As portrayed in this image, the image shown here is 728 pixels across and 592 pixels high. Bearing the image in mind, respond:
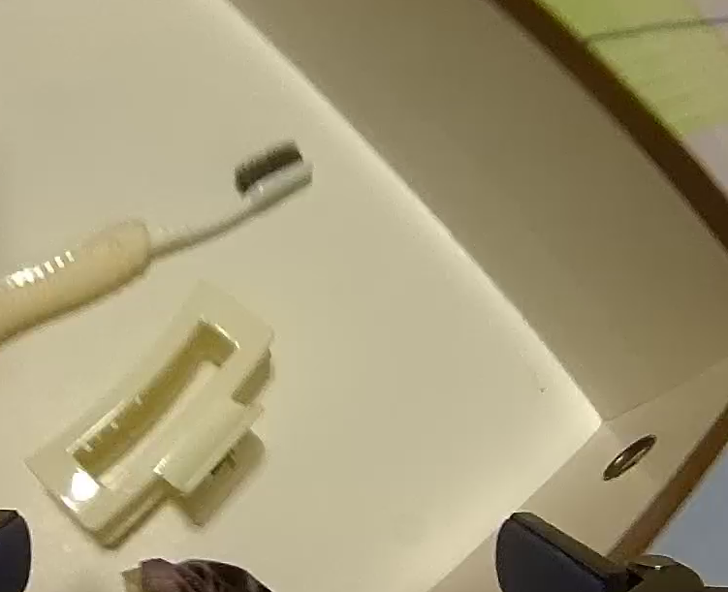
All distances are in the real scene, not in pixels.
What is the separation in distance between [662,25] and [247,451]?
0.359 m

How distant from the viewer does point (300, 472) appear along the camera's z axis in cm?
23.9

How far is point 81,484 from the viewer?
0.638 ft

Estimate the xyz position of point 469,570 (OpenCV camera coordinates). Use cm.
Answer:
(3.7, 8.9, 22.6)

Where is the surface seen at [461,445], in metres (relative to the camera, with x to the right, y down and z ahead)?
(0.036, 0.053, 0.259)

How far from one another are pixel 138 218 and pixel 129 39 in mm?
95

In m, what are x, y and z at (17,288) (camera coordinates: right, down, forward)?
(-0.120, -0.004, 0.234)

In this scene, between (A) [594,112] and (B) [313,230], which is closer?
(A) [594,112]

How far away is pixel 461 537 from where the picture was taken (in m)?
0.244

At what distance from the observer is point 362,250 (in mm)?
281

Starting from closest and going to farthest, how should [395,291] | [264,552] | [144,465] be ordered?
[144,465] < [264,552] < [395,291]

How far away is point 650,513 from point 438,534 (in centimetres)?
10.8

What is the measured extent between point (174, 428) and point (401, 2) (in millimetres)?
162

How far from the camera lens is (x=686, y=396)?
0.209 meters

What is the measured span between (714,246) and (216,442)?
0.157 meters

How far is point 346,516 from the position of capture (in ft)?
0.777

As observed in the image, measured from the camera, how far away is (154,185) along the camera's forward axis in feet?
0.886

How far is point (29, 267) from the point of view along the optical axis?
0.240m

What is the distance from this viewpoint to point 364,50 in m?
0.269

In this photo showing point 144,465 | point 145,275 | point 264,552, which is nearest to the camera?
point 144,465

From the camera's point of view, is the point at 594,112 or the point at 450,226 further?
the point at 450,226

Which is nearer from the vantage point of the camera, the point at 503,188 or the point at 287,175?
the point at 503,188

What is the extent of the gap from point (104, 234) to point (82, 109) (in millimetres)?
66
